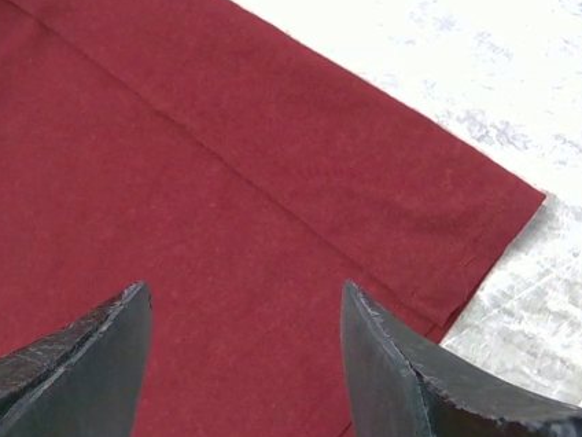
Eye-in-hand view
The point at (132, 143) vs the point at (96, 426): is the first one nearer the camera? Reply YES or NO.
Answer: NO
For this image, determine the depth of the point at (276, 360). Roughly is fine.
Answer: about 286 mm
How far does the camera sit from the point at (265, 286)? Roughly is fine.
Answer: about 290 mm
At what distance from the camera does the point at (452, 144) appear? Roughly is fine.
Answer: about 279 mm
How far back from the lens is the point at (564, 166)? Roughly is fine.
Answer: about 277 mm
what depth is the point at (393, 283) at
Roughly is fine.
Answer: about 278 mm
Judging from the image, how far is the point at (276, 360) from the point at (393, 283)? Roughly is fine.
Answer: about 74 mm
